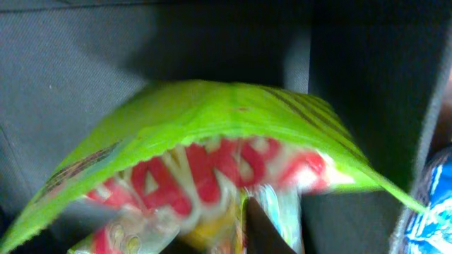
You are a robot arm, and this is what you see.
| the blue wrapper at x=427, y=239 lateral displacement | Right: 140 mm |
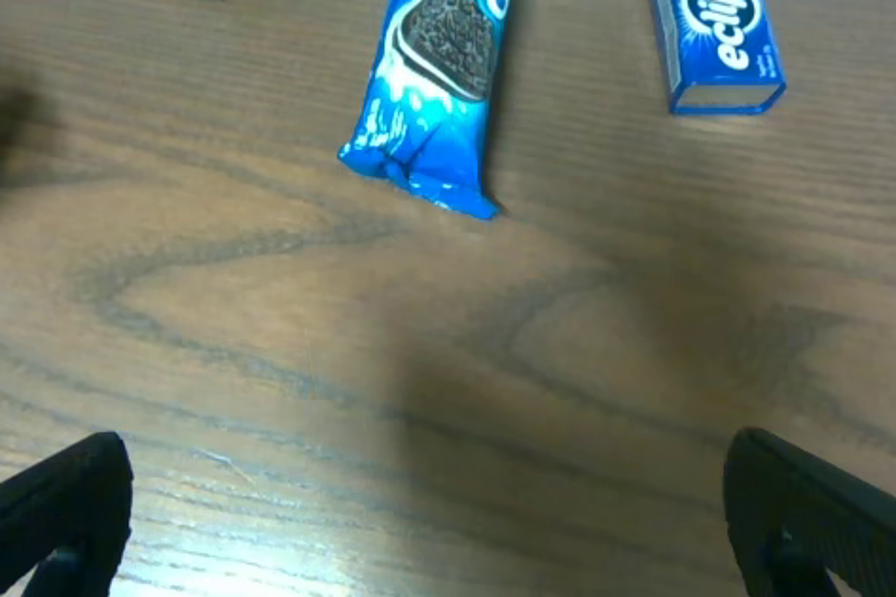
| the blue packet at x=413, y=144 lateral displacement | Left: 2 mm |
